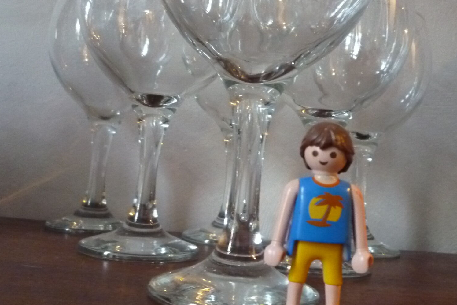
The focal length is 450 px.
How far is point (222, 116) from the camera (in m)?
0.345
